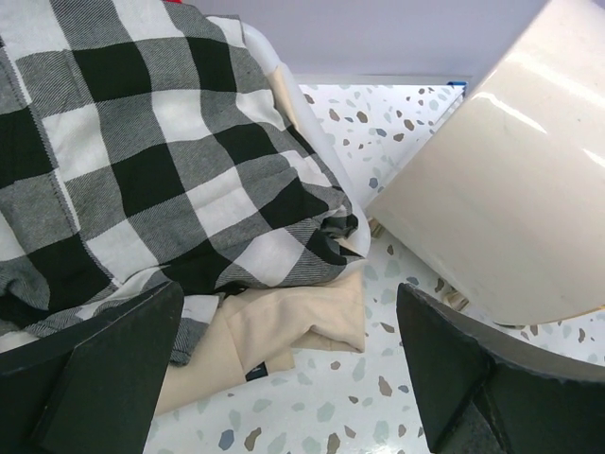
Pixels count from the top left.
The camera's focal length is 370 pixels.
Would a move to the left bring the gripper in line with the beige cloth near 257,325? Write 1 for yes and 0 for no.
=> 1
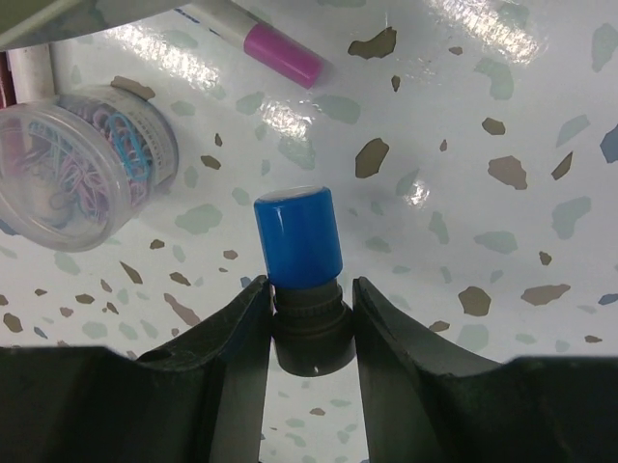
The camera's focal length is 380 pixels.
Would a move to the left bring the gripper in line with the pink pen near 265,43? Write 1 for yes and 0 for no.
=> 1
